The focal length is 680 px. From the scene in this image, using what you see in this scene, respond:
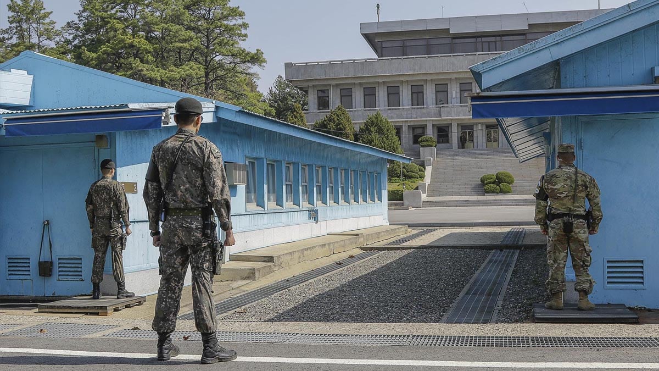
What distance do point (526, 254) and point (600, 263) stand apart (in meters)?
8.07

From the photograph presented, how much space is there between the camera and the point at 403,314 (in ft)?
30.0

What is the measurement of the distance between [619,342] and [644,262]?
97.5 inches

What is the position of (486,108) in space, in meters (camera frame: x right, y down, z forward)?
(1.81, -0.89, 7.80)

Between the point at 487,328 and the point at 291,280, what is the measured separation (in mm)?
6094

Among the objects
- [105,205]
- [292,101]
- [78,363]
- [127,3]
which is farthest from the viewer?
[292,101]

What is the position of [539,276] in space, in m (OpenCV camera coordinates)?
(3.74, 1.63, 12.08)

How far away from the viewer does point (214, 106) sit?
11570 millimetres

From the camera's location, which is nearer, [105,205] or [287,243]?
[105,205]

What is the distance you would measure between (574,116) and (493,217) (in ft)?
76.2

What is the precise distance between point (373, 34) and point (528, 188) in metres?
29.6

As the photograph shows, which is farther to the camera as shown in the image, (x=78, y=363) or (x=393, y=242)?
(x=393, y=242)

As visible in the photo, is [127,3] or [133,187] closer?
[133,187]

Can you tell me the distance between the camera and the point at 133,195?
34.1ft

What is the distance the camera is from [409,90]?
64.6 meters

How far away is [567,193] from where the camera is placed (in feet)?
24.7

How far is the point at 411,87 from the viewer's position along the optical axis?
6469cm

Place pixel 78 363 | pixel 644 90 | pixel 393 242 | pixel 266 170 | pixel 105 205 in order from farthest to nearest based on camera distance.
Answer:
1. pixel 393 242
2. pixel 266 170
3. pixel 105 205
4. pixel 644 90
5. pixel 78 363

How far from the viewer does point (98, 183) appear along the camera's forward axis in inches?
369

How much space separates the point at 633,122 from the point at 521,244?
9.74m

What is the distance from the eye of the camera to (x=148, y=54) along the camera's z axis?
47.0m

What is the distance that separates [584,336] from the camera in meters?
6.48

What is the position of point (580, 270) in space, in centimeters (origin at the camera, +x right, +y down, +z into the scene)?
(282, 95, 761)
